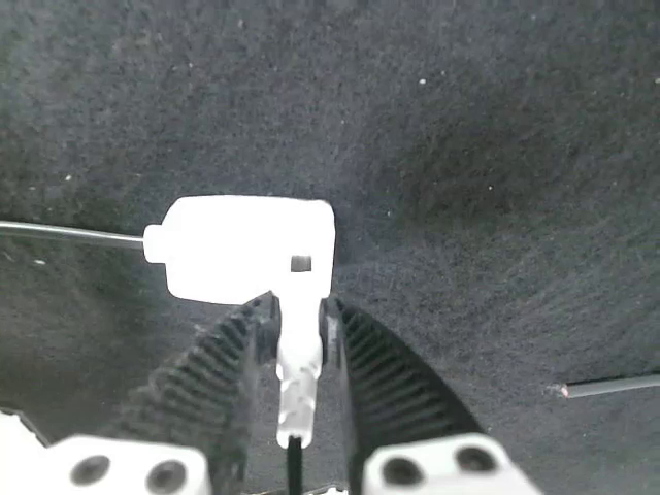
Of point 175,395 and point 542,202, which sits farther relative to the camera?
point 542,202

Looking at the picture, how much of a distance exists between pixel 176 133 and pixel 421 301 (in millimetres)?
98

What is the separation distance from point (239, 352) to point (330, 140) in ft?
0.20

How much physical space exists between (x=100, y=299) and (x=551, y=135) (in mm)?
156

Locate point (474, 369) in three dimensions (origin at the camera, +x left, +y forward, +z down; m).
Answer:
(-0.061, 0.190, 0.052)

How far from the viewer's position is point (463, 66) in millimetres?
112

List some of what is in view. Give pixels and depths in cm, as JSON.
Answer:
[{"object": "white two-prong plug", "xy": [246, 250], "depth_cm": 13.7}]

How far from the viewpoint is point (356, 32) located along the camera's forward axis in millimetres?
108

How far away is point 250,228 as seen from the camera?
0.14 m

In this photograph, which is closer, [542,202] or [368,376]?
[368,376]

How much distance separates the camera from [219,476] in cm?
7.7

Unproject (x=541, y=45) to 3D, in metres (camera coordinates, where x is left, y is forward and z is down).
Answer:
(-0.050, 0.109, -0.045)

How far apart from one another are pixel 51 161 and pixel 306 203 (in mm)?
73

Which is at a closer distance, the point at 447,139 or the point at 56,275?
the point at 447,139

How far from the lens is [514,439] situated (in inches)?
8.81

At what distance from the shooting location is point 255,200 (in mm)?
138

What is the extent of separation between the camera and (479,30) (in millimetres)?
107

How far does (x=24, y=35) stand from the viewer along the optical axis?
0.11m
